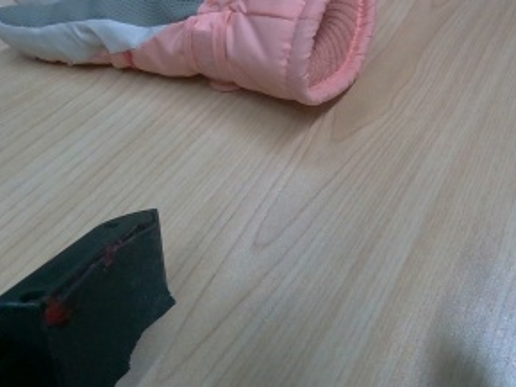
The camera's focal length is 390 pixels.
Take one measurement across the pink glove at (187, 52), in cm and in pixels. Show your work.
Physical size ≈ 17.8 cm
Edge pixels: (24, 52), (365, 52)
Apparent size = 365 - 24 = 341 px
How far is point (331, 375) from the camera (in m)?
0.109
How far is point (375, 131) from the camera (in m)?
0.167
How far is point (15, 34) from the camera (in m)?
0.195
